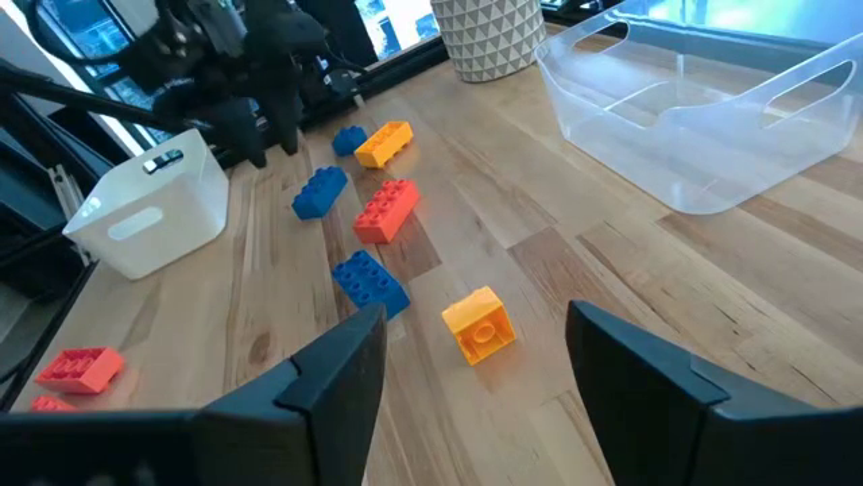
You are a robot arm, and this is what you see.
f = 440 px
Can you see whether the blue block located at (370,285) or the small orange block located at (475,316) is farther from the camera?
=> the blue block
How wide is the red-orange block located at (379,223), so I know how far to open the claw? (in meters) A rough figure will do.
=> 0.04 m
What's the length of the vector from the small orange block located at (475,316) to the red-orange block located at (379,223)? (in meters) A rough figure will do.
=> 0.16 m
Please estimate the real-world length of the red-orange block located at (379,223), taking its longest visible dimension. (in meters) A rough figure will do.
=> 0.07 m
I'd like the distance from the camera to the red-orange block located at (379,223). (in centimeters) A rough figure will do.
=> 37 cm
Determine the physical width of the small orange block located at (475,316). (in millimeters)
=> 31 mm
